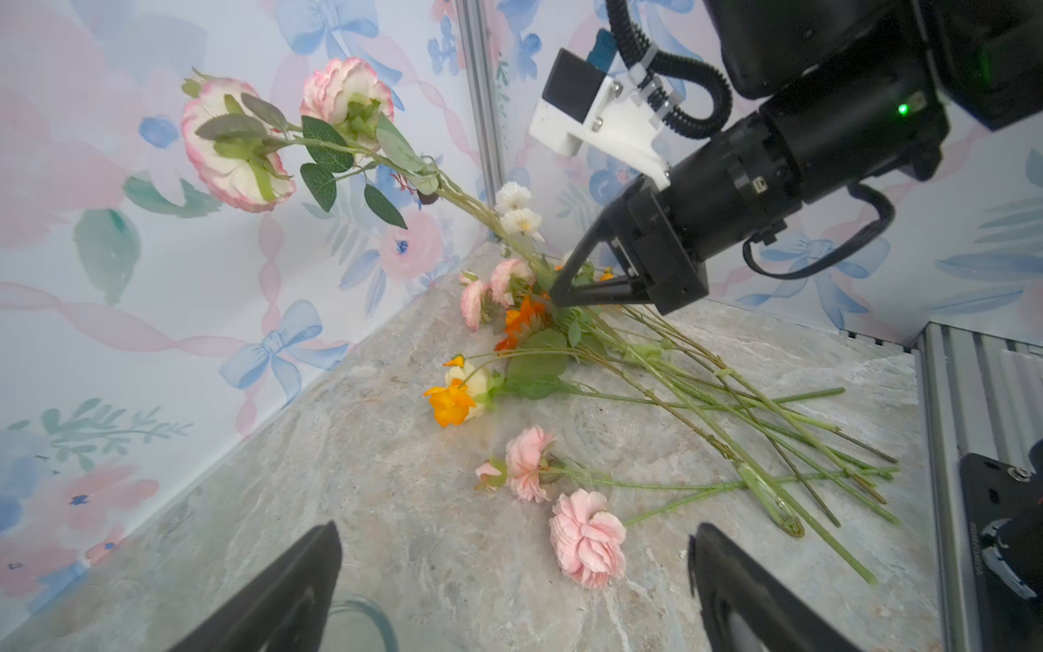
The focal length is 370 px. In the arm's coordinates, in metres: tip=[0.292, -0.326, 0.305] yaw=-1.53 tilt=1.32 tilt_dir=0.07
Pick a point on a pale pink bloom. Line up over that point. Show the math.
Pale pink bloom: pixel (226, 175)
Spot straight below the gripper: below the picture
Error right in the picture ~ -0.160 m
Error up in the picture ~ 0.184 m
Picture right, in the arm's axes = (cos(yaw), sin(yaw)) = (cos(-1.53), sin(-1.53)) = (0.041, -0.999)
Picture up, in the arm's axes = (-sin(yaw), cos(yaw)) = (0.999, 0.041)
Move = error right * picture right + error up * picture up = -0.160 * (0.041, -0.999) + 0.184 * (0.999, 0.041) = (0.177, 0.167) m
Target = tip + move = (0.292, -0.326) + (0.177, 0.167) = (0.469, -0.159) m
Length of the move = sqrt(0.177**2 + 0.167**2) = 0.243 m
Lined up before moving (within 0.02 m)? 0.243 >= 0.02, so no
